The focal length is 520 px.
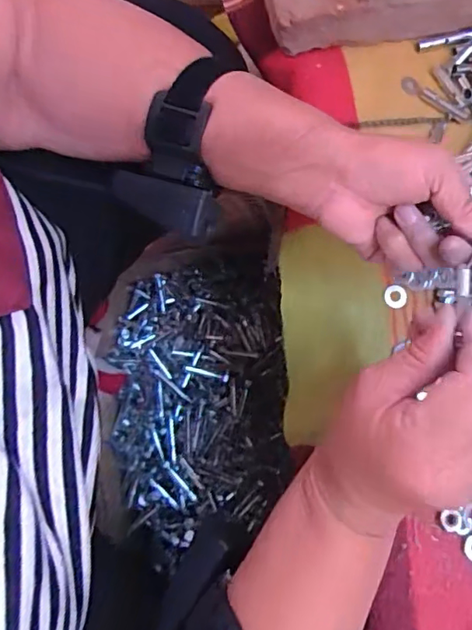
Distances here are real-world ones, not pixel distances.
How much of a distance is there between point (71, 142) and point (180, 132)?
0.090 m

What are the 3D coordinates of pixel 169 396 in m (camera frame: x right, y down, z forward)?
(-0.074, 0.088, 0.684)

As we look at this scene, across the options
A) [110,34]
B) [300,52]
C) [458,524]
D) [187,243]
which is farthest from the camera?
[187,243]

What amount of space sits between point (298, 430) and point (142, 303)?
0.457 meters

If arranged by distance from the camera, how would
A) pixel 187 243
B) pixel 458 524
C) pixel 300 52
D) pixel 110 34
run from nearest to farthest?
1. pixel 110 34
2. pixel 458 524
3. pixel 300 52
4. pixel 187 243

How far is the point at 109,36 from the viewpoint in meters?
0.293

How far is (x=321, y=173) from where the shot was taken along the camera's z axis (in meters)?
0.293

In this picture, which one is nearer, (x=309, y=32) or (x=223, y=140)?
(x=223, y=140)

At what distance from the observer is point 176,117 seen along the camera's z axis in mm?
298

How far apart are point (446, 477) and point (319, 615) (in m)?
0.105

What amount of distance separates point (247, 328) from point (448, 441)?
50.6cm

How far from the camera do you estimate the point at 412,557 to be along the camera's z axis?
0.352 m

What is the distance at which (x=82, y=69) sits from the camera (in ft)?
0.991

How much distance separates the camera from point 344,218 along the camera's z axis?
0.998 ft

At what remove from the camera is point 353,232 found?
309 millimetres

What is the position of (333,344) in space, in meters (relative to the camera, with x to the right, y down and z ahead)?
(0.074, 0.019, 0.392)

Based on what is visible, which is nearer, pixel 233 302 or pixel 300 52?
pixel 300 52

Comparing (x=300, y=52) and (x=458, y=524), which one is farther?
(x=300, y=52)

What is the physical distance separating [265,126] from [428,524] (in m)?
0.272

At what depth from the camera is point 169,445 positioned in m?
0.674

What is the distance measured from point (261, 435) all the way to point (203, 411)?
0.075m

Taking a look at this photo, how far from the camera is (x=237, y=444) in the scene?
664mm

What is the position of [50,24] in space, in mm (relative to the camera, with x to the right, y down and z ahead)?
(-109, -170, 291)
